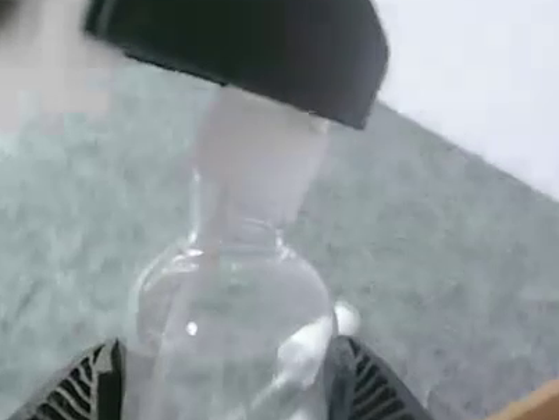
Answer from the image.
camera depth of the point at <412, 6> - 482 millimetres
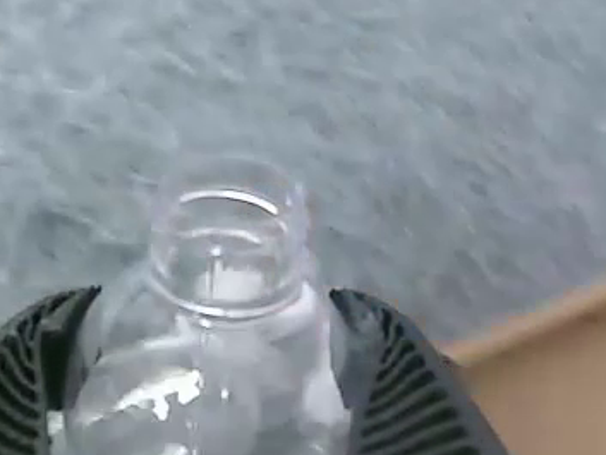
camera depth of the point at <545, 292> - 297 millimetres
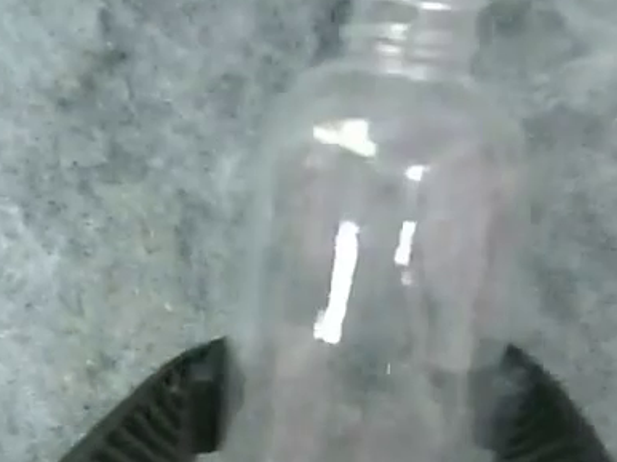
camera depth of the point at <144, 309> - 142 millimetres
